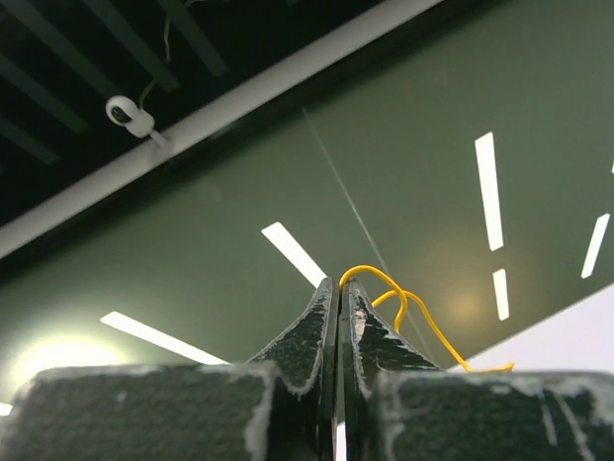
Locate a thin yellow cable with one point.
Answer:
(404, 305)

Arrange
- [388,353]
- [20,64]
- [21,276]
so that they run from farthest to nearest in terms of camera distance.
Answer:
1. [21,276]
2. [20,64]
3. [388,353]

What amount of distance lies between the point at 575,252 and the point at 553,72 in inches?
19.33

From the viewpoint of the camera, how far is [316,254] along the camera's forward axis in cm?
110.7

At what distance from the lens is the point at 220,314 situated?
3.752ft

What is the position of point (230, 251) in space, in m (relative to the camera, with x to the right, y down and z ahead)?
(-0.206, 0.058, 1.199)

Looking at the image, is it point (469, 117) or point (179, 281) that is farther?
point (179, 281)

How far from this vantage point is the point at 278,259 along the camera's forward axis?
113.5 cm

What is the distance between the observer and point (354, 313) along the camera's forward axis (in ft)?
0.348

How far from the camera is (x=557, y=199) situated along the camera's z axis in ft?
3.140

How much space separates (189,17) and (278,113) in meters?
0.354

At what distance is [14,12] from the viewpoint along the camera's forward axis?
1.113m

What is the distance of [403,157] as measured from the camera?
113.2cm

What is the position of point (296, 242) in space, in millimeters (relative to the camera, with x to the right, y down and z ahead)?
(-26, 32, 1137)

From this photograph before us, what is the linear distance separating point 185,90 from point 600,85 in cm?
117.6

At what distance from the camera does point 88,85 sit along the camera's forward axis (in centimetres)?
128.2

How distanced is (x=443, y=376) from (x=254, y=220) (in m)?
1.190

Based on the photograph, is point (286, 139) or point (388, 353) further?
point (286, 139)
